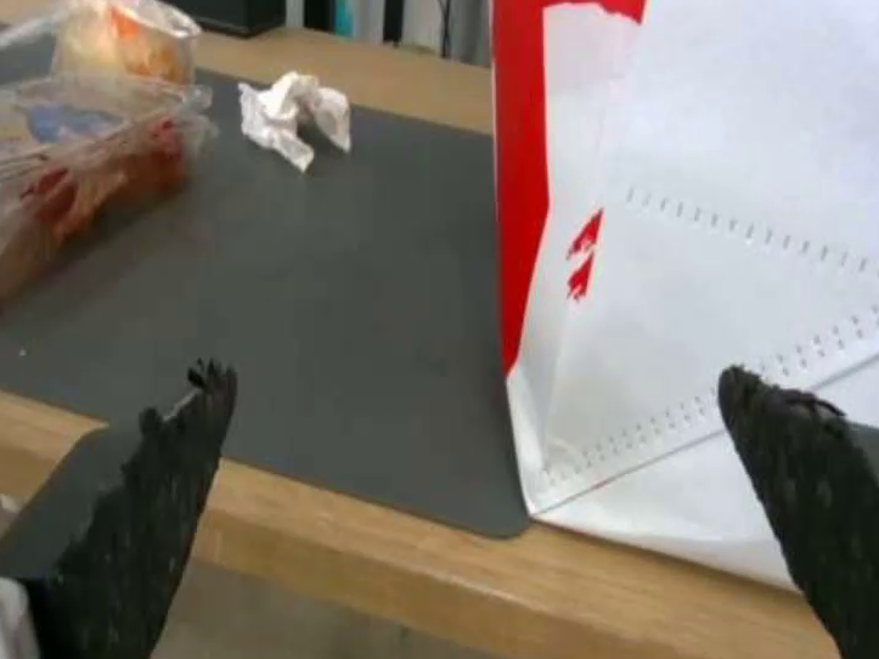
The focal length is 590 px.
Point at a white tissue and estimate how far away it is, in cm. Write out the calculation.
Pixel: (274, 111)
Edges: (242, 123), (349, 119)
Apparent size = sqrt((349 - 242)**2 + (123 - 119)**2) = 107 px
Real size ~ 8.0 cm
Depth = focal length * real size / apparent size = 590 * 8.0 / 107 = 44.1 cm
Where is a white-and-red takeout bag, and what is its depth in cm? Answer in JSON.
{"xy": [753, 141], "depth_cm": 16.5}
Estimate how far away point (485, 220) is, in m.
0.42
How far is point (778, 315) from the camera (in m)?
0.18
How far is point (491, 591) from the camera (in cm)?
21.4
